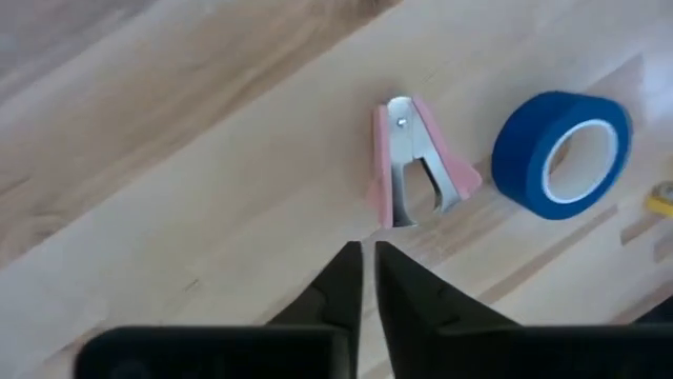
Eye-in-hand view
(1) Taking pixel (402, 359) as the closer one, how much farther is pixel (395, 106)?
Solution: approx. 7.0 centimeters
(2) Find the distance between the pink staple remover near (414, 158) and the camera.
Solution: approx. 15.3 centimeters
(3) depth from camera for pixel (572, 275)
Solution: approx. 24.1 centimeters
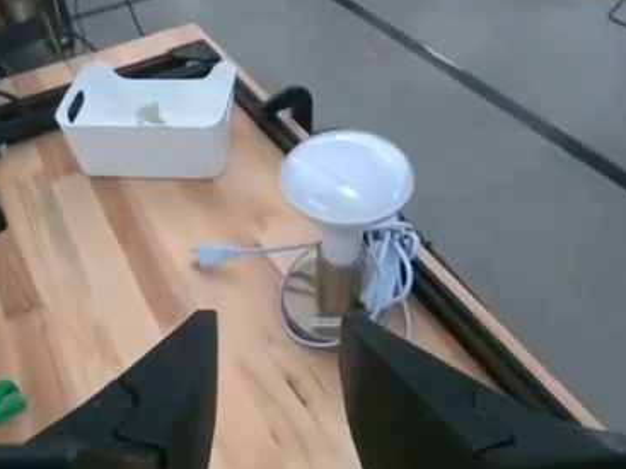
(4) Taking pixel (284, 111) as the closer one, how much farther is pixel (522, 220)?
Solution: approx. 115.0 centimeters
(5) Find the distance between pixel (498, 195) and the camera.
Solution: approx. 195.2 centimeters
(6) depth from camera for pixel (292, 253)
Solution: approx. 57.6 centimeters
